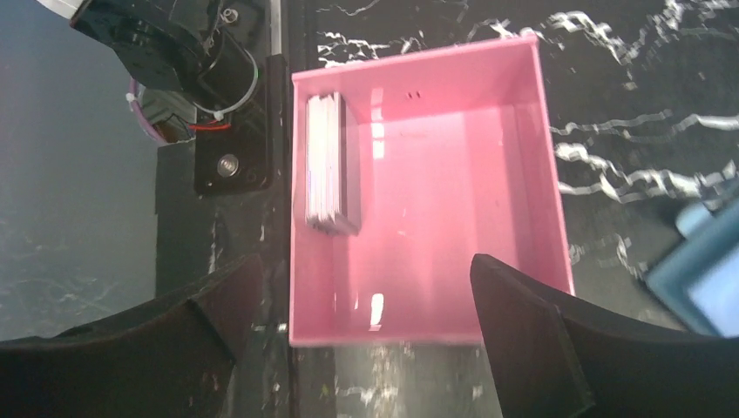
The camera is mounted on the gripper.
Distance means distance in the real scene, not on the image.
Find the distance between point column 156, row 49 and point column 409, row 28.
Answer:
19.5 cm
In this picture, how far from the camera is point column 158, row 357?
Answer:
7.6 cm
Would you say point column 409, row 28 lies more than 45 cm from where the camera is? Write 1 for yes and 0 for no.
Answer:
0
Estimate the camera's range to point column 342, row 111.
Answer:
26.2 cm
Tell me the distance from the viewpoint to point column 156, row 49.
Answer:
22.9 cm
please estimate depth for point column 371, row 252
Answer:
28.0 cm
